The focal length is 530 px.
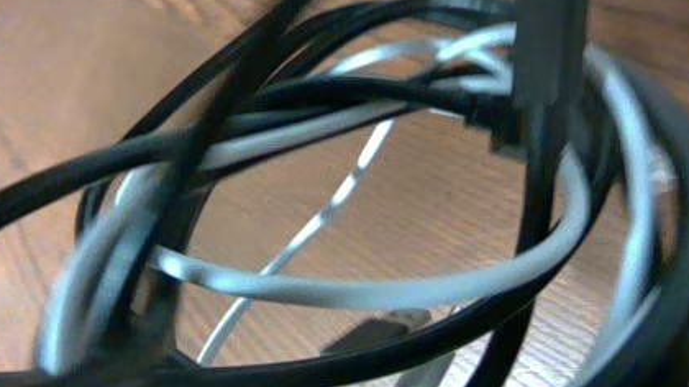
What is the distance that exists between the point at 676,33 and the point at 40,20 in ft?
2.12

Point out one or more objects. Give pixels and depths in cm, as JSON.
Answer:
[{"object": "coil", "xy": [389, 232], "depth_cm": 25.4}]

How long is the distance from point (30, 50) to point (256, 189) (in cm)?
45.0

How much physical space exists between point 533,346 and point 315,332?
0.11 m

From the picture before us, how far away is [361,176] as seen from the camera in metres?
0.27

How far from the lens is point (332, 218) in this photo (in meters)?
0.28

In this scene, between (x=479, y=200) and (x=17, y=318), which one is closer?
(x=479, y=200)

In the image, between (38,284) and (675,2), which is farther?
(38,284)

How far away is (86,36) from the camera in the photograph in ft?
1.73

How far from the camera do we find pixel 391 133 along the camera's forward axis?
266 millimetres

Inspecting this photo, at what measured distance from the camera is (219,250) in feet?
1.07

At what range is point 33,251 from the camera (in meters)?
0.49

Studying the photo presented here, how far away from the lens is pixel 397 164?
0.853 ft

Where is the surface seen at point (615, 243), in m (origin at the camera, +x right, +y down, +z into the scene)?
(0.100, 0.018, 0.191)

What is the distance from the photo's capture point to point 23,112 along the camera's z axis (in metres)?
0.58

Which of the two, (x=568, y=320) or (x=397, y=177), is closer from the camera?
(x=568, y=320)

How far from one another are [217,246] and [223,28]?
6.25 inches

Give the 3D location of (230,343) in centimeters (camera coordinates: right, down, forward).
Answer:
(-6.4, 8.5, 30.3)
